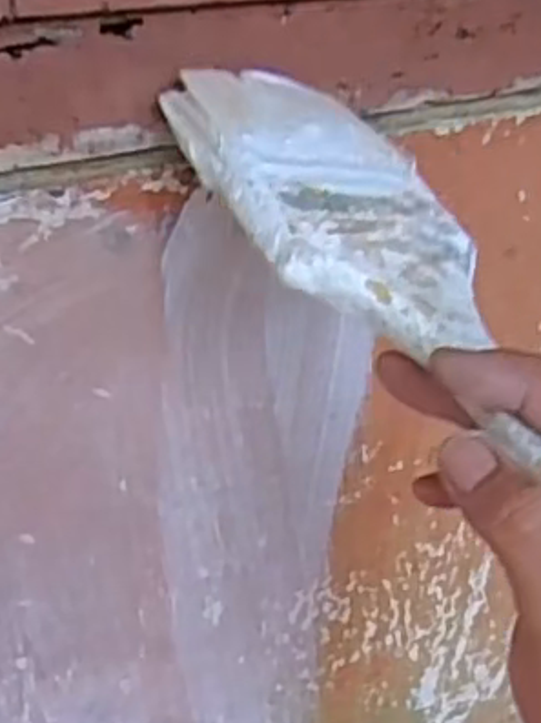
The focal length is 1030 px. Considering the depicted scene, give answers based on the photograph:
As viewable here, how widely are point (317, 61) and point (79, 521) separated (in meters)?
0.189

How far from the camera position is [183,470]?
41.4cm

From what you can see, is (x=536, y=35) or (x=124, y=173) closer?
(x=124, y=173)

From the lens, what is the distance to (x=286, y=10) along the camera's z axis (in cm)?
35.0

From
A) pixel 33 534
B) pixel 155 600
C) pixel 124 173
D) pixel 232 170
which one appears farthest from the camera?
pixel 155 600

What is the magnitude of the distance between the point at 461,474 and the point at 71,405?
0.172m

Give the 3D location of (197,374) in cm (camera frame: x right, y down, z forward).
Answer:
(-2.7, 0.5, 39.7)

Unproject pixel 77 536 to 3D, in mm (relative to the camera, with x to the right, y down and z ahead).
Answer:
(-75, 68, 401)

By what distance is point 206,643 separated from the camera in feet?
1.522

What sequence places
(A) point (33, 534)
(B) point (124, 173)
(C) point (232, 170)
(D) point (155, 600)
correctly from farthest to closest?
(D) point (155, 600) > (A) point (33, 534) > (B) point (124, 173) > (C) point (232, 170)

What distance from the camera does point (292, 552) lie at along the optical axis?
46.5cm

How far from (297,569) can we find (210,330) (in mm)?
140

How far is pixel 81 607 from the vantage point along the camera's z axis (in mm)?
418

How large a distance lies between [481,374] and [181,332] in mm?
152

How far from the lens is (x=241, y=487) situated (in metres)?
0.433

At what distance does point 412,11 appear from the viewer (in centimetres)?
37.4

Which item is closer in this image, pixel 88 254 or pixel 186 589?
pixel 88 254

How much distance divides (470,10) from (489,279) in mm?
112

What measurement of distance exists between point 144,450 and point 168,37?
14.9 cm

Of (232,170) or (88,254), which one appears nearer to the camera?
(232,170)

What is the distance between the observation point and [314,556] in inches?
18.69

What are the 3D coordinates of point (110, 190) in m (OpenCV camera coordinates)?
(-0.051, -0.054, 0.349)

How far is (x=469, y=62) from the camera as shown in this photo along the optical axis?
391mm
